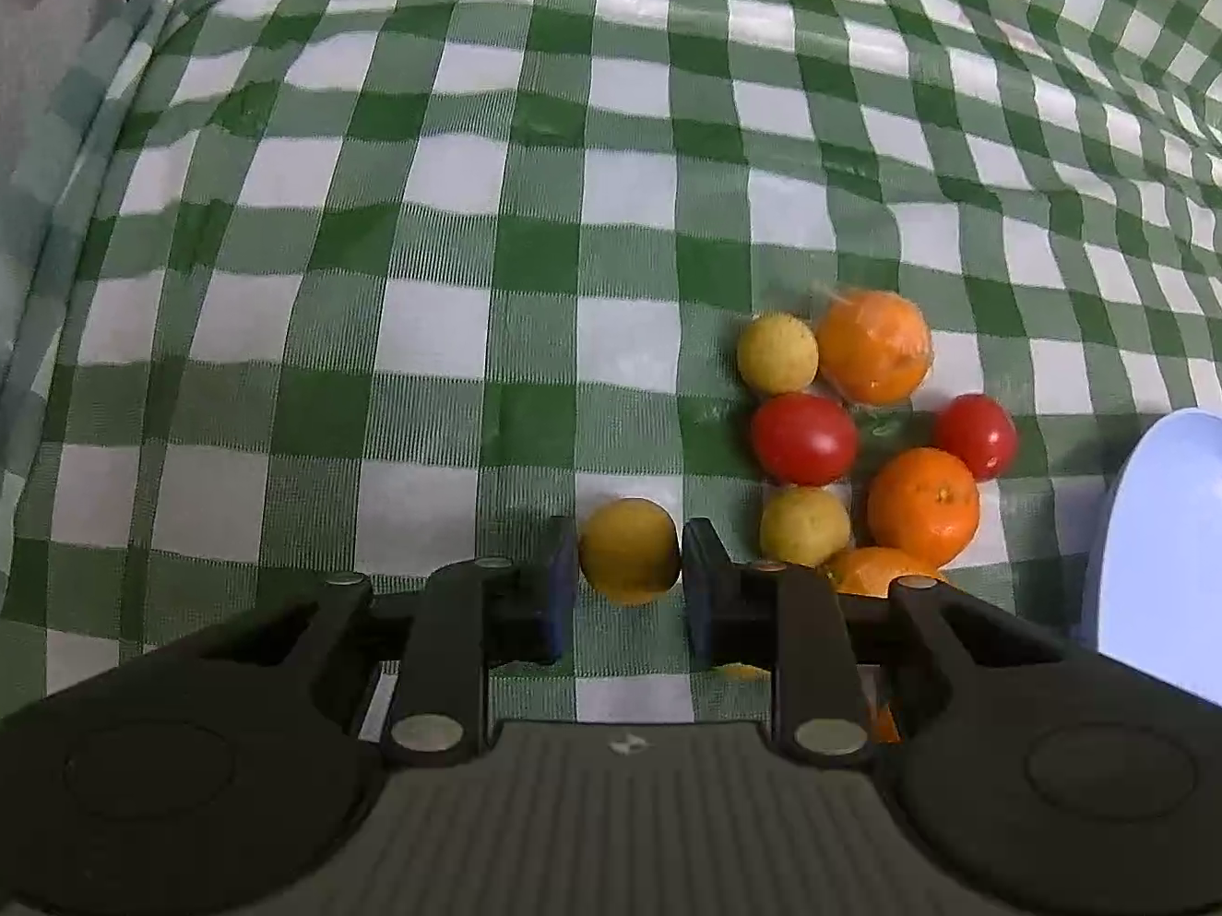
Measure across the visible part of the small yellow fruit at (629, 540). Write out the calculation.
True size: about 2.4 cm
Opposite edges: (629, 498), (629, 606)
Size in the image = 606 - 498 = 108 px
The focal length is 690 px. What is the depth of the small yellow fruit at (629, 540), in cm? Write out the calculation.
Distance = focal length * true size / size in the image = 690 * 2.4 / 108 = 15.3 cm
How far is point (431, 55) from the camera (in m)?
0.246
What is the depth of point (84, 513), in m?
0.151
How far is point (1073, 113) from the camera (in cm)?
31.9
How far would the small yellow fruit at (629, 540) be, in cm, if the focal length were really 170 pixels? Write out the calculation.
Distance = focal length * true size / size in the image = 170 * 2.4 / 108 = 3.8 cm
